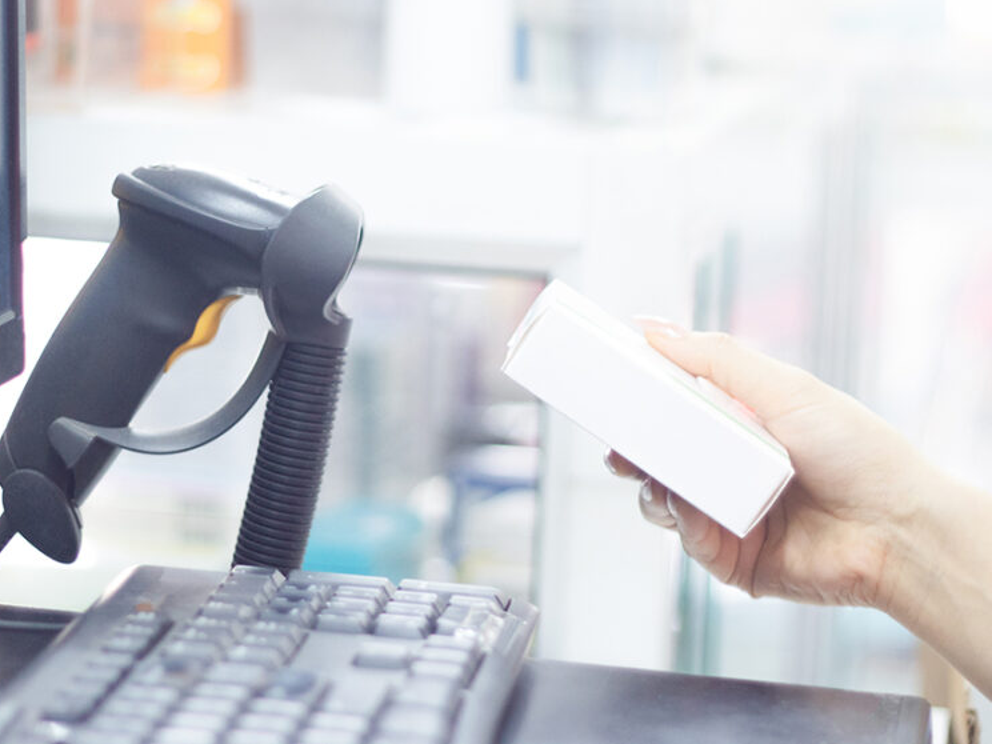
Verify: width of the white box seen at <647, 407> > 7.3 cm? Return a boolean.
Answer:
false
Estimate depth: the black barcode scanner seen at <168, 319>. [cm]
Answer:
In camera coordinates, the black barcode scanner seen at <168, 319> has a depth of 90.8 cm.
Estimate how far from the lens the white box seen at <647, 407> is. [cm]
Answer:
The white box seen at <647, 407> has a depth from the camera of 83.3 cm.
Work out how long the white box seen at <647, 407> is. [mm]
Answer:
The object referred to as the white box seen at <647, 407> is roughly 118 mm long.
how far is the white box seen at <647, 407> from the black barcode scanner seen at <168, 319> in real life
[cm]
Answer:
From the black barcode scanner seen at <168, 319> to the white box seen at <647, 407> it is 20.5 cm.
